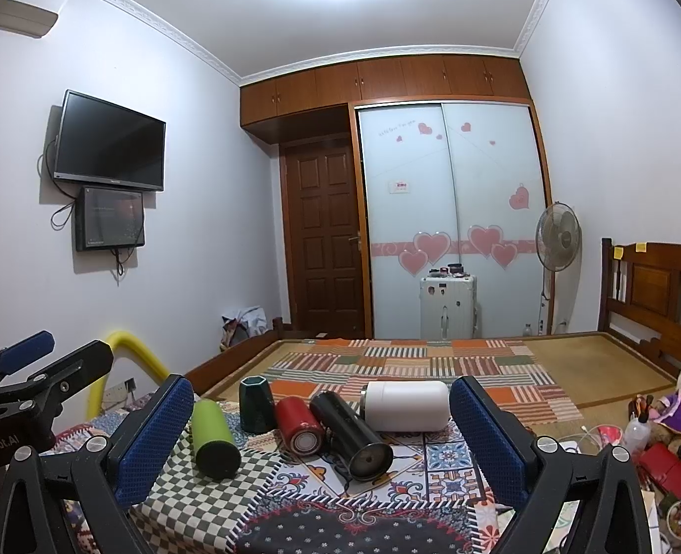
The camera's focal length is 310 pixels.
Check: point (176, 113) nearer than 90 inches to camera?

yes

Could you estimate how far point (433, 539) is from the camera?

221 millimeters

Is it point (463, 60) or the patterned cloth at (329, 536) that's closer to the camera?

the patterned cloth at (329, 536)

